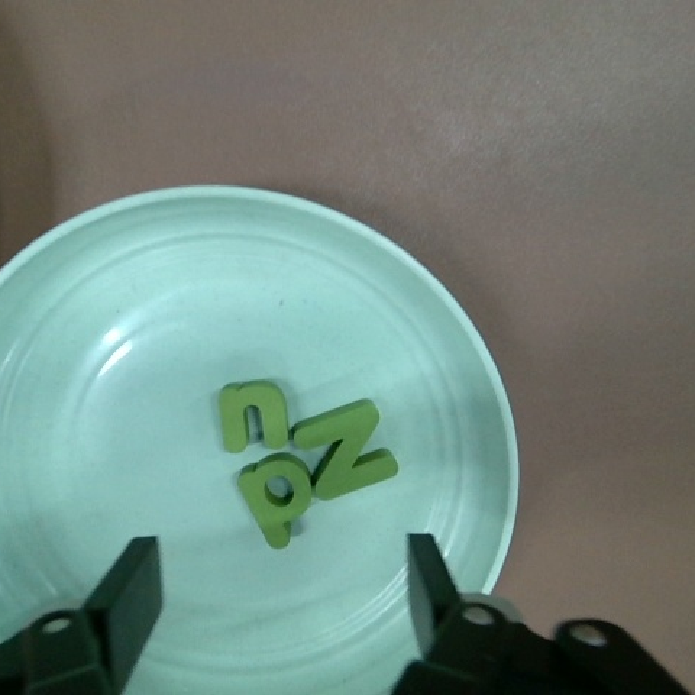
Question: Work out where to send the fingers, relative to themselves, to reach the green letter at (343, 471). Measure in metres.
Answer: The move is 0.020 meters to the right, 0.012 meters up and 0.040 meters forward.

Question: What vertical jog, in the gripper's frame, puts the fingertips in line with the mint green plate at (74, 426) (metres)?
Answer: Around 0.027 meters up, I think.

Question: Determine if the end effector, advanced 0.06 meters along its pointing direction, would still be short of the mint green plate at (74, 426). Reply YES or NO.
Answer: NO.

Question: Relative to my fingertips, how far to the side is the mint green plate at (74, 426) (metres)?
Answer: It's 0.079 meters to the left.

